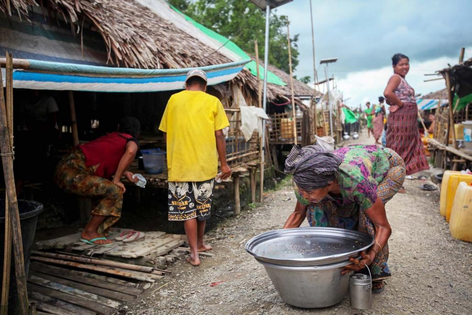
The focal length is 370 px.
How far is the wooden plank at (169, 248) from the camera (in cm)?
379.9
